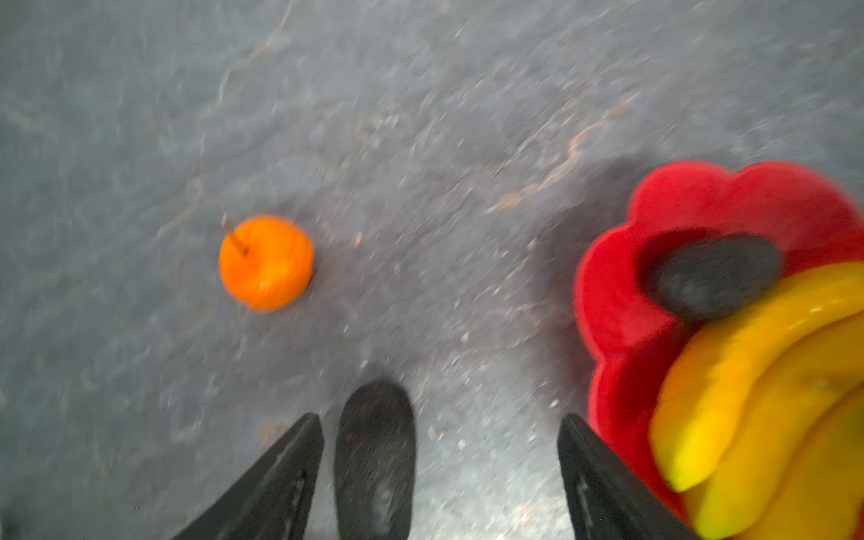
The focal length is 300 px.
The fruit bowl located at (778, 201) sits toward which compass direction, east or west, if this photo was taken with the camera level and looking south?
west
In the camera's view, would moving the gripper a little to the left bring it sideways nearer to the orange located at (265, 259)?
yes
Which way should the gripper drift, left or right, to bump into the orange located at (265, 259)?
left
